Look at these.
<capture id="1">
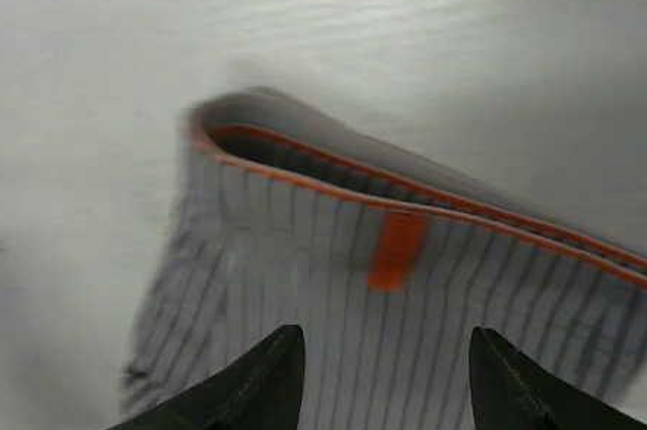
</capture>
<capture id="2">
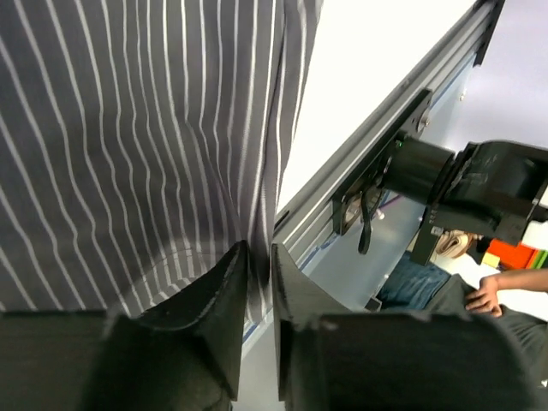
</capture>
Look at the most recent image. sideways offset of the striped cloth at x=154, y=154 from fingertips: Left by 44 mm
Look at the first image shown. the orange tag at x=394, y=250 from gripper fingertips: 38 mm
